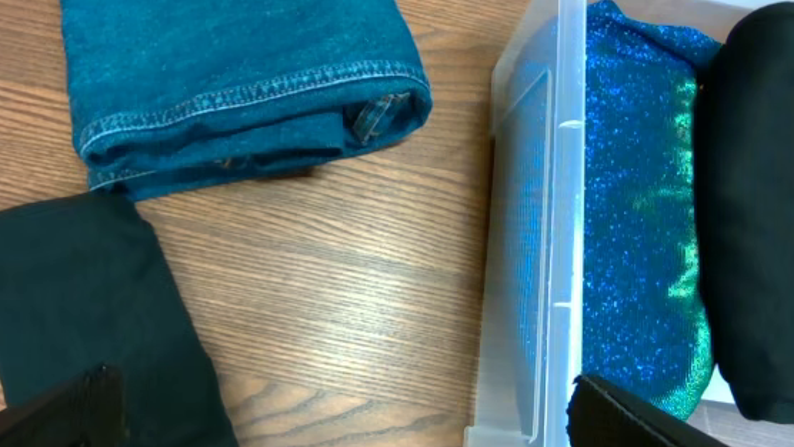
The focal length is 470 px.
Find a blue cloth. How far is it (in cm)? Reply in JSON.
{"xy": [246, 73], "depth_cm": 26.0}
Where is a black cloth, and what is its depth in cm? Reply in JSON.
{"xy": [80, 306], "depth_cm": 25.2}
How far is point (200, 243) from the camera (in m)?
0.302
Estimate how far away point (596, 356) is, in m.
0.246
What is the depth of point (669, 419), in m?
0.072
